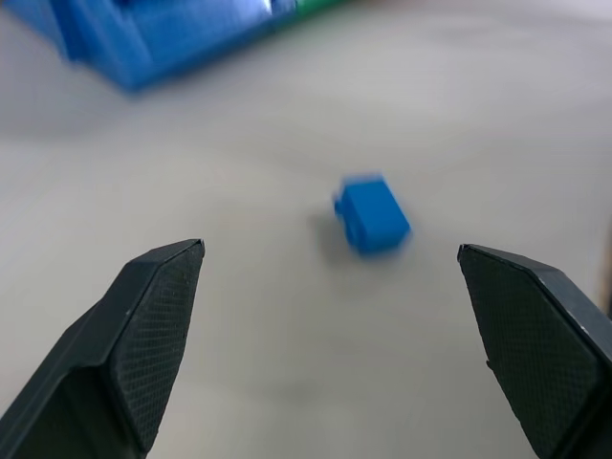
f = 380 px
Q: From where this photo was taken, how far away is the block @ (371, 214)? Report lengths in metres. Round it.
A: About 0.16 metres
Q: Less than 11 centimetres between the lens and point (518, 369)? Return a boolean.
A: True
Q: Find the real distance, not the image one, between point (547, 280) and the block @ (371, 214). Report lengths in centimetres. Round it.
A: About 9 centimetres
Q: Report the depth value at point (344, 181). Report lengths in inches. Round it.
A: About 7 inches
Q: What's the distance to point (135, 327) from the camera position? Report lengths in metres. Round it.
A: About 0.06 metres
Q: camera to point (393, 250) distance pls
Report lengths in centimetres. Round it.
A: About 16 centimetres
